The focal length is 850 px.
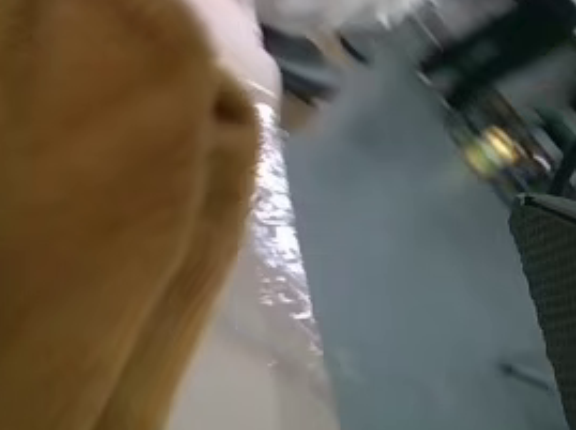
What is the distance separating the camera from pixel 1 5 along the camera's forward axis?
10.0cm

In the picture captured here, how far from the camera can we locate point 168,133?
0.11m

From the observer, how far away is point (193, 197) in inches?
4.38

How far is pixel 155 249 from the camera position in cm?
10.8

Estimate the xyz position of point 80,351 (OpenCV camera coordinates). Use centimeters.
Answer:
(-2.5, 1.7, 10.1)

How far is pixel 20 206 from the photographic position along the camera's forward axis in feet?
0.34

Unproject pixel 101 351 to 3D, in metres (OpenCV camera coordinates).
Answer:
(-0.023, 0.017, 0.102)

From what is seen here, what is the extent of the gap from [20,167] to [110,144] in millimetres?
12

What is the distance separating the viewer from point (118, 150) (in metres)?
0.11

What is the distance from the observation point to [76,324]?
10.3cm

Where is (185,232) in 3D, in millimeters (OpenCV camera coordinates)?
(-14, 2, 110)

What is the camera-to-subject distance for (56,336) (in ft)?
0.33

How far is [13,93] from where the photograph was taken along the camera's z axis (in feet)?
0.34
